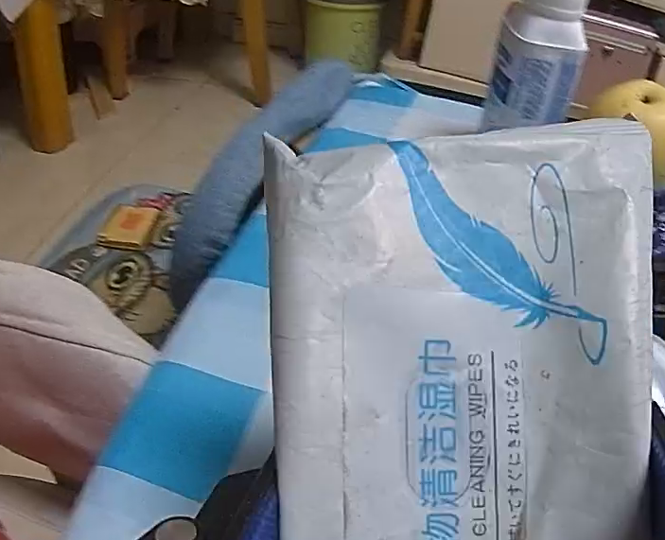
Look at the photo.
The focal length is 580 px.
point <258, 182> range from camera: 35.6 centimeters.
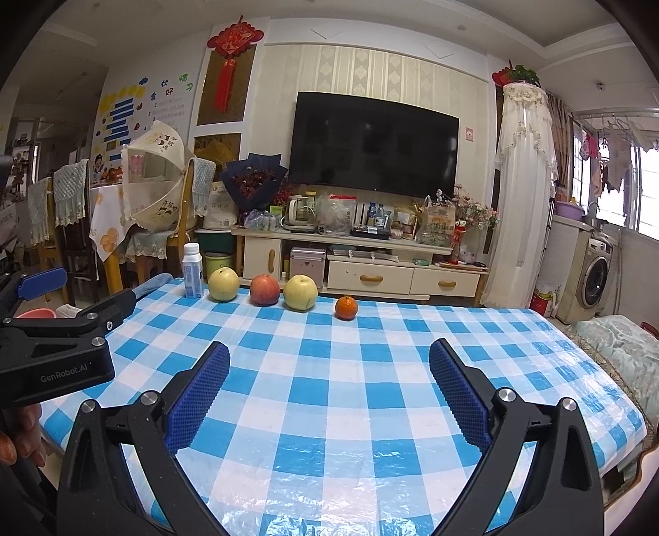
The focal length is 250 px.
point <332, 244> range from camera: 165.9 centimeters.
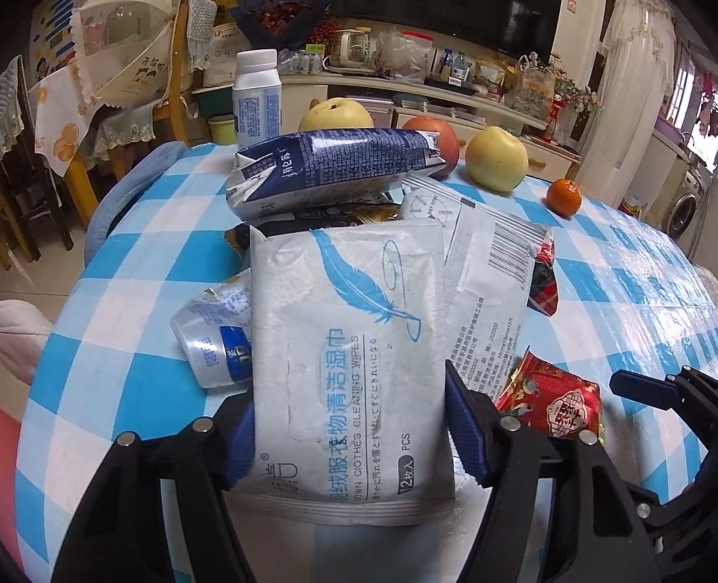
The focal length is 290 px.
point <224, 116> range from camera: 108.3 centimeters.
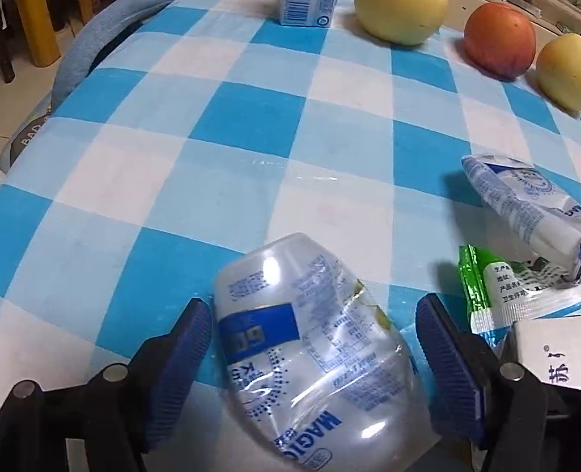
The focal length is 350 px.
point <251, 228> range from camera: 15.3 centimeters.
